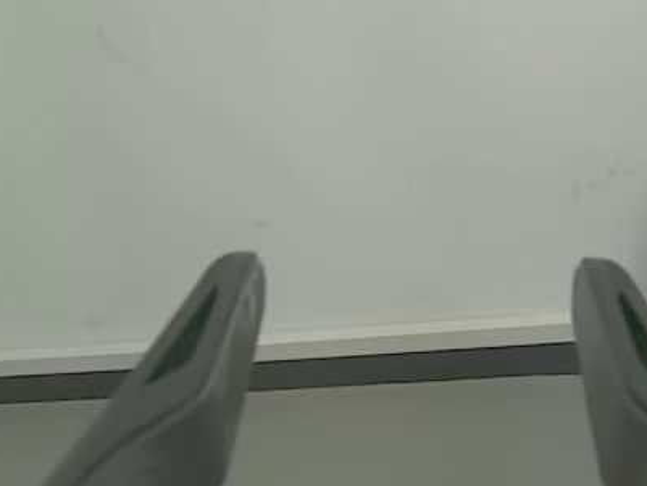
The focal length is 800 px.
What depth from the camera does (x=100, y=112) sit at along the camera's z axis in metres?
0.664

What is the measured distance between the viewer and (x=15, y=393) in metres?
0.886

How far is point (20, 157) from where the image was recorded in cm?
70.8

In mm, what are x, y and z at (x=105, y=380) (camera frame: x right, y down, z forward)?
(-225, 142, 851)

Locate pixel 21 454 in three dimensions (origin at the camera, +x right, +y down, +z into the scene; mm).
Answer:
(-301, 211, 827)

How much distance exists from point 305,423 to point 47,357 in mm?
280

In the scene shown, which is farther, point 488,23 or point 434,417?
point 434,417

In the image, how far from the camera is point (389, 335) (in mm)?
735

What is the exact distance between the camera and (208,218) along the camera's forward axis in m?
0.706

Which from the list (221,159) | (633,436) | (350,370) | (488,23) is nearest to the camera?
(633,436)

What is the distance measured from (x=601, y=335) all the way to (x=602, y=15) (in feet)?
1.654

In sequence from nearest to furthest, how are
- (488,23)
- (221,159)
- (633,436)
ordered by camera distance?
(633,436)
(488,23)
(221,159)

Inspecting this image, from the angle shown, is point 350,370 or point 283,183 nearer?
point 283,183

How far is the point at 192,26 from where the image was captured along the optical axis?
602 mm

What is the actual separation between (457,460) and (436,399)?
0.076m

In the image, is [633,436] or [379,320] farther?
[379,320]

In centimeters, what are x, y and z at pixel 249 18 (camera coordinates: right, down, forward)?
(-5.5, -16.8, 59.0)

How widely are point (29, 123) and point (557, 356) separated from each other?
0.506 m

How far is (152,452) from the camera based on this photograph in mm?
80

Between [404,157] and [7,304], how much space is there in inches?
17.23

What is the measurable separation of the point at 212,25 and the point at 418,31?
156mm

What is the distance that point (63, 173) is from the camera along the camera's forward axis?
0.709 metres

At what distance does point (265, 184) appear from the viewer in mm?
673
